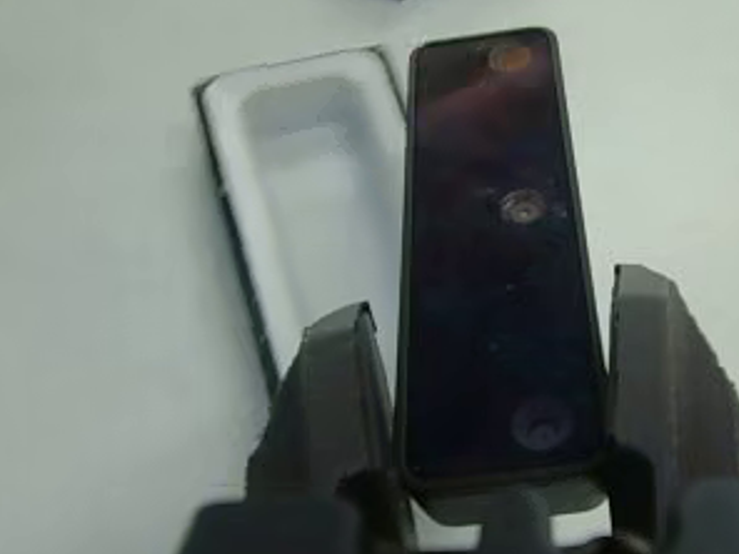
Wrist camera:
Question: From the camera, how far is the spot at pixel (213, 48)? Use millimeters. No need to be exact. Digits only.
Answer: 236

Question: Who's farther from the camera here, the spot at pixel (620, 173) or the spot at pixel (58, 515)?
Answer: spot at pixel (620, 173)

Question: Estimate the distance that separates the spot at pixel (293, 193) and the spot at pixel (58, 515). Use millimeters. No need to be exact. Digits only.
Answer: 92

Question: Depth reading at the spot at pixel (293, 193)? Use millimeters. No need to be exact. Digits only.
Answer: 205

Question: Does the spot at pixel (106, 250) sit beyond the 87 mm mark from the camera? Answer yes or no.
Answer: yes

